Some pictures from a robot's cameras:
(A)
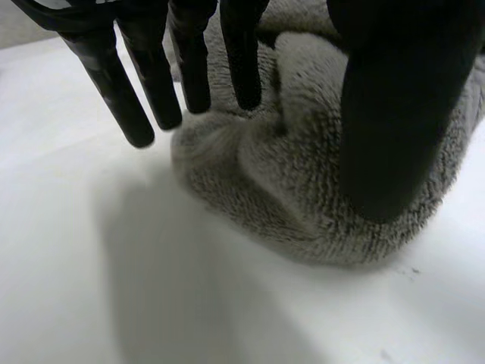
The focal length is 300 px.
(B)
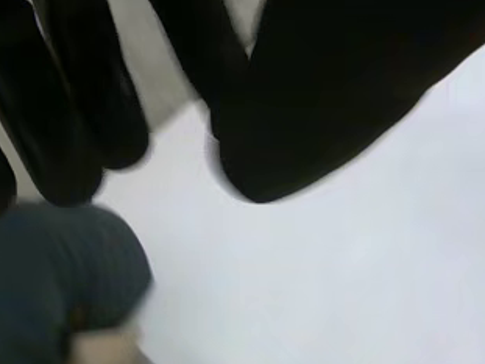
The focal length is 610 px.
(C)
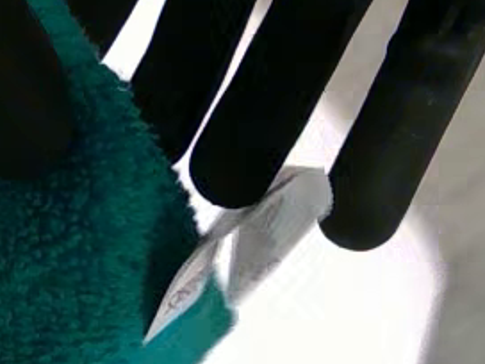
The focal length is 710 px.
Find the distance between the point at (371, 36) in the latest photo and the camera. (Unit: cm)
63.4 centimetres
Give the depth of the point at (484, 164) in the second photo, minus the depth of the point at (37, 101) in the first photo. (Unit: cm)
6.3 centimetres
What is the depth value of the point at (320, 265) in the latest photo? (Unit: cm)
48.7 centimetres
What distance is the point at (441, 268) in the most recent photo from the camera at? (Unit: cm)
66.8 centimetres
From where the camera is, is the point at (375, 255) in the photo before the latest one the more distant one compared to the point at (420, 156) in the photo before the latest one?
no
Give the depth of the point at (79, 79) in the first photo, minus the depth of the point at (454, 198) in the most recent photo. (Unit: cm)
-30.4 centimetres
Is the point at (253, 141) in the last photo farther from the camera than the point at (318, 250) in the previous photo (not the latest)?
no
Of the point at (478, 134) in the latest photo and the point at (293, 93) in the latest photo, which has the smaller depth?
the point at (293, 93) in the latest photo
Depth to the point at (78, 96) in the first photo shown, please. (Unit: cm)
31.7 centimetres
